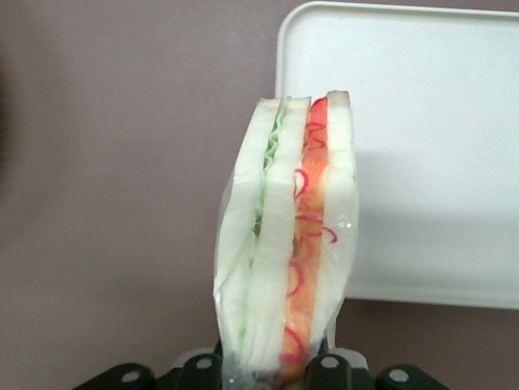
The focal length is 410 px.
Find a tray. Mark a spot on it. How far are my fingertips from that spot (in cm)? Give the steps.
Where the fingertips would meet: at (279, 330), depth ≈ 16.3 cm
Tray: at (475, 152), depth ≈ 37.3 cm
Ahead = object depth − fingertip depth = 37.3 − 16.3 = 21.0 cm
Right of the fingertips ≈ 16.4 cm
Down from the fingertips ≈ -9.5 cm
Distance = √(ahead² + right² + down²) = √(21.0² + 16.4² + (-9.5)²) = 28.3 cm
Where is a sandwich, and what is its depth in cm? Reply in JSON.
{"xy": [287, 248], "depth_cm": 14.8}
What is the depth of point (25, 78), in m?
0.377
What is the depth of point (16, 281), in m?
0.416
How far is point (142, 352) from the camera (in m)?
0.427
